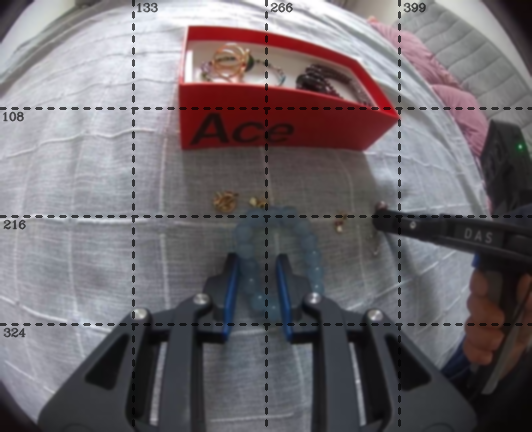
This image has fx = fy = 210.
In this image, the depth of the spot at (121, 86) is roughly 13.8 centimeters.
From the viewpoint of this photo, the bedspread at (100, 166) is 11.2 centimeters away.
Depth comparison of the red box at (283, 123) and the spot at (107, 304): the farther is the red box at (283, 123).
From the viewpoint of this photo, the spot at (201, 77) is 11.3 centimeters away.
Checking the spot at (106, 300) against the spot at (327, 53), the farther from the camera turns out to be the spot at (327, 53).
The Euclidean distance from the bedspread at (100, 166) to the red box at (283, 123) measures 13.3 centimeters.
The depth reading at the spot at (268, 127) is 13.1 centimeters.
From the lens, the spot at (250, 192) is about 13.5 centimeters away.
